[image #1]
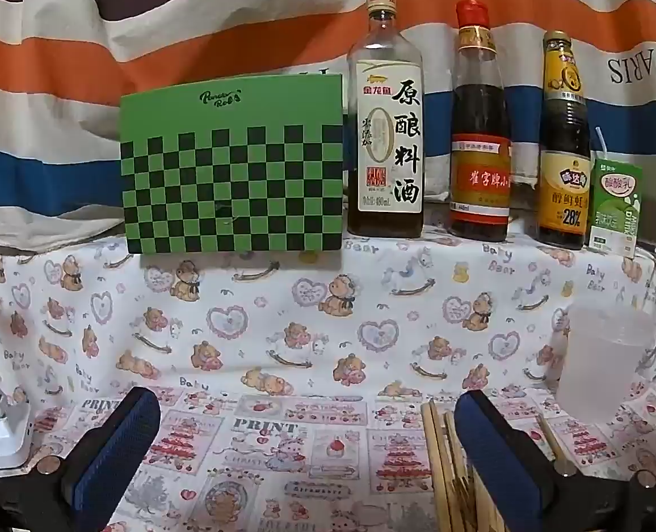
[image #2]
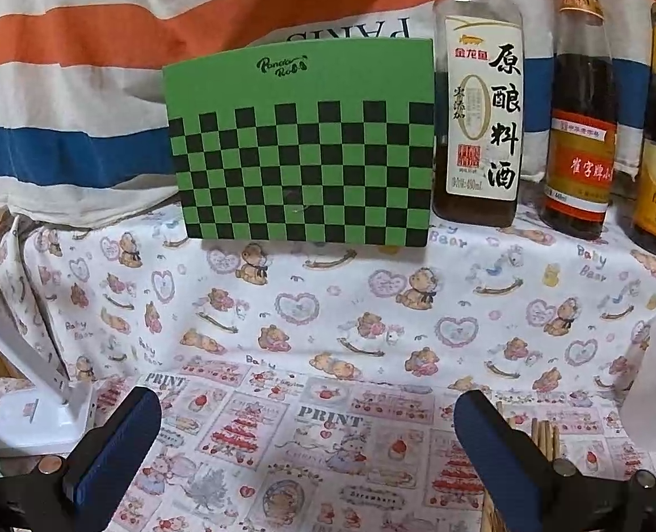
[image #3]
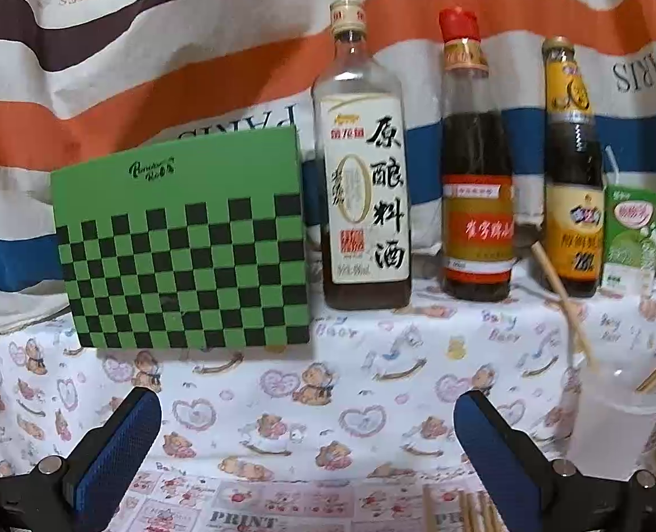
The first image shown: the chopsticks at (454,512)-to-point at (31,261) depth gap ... 10cm
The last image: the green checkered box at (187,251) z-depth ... 20cm
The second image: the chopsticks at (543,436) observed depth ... 23cm
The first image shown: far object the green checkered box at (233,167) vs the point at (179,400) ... The point at (179,400)
